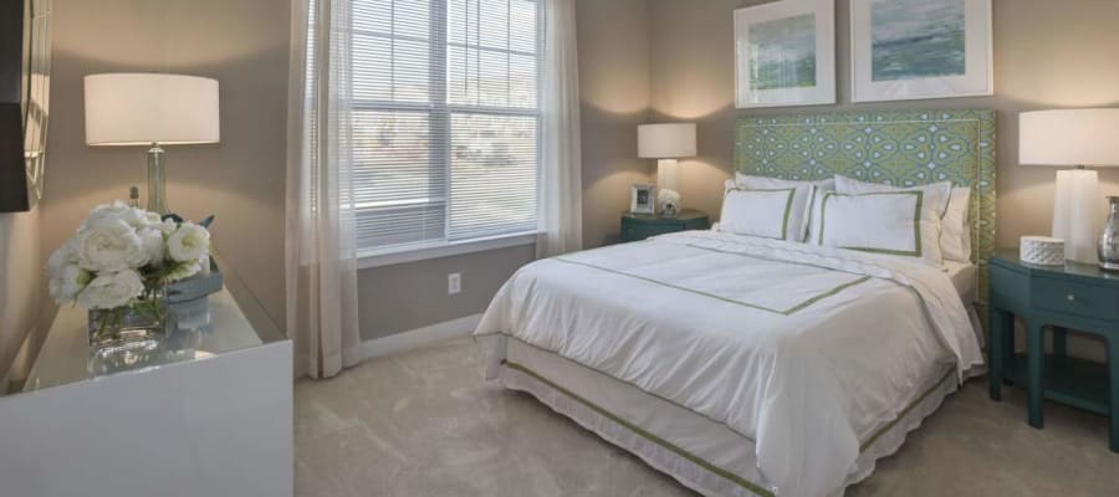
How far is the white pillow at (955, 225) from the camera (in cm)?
301.8
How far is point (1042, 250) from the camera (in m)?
2.488
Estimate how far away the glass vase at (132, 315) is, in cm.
139.5
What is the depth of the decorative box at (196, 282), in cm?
166.1
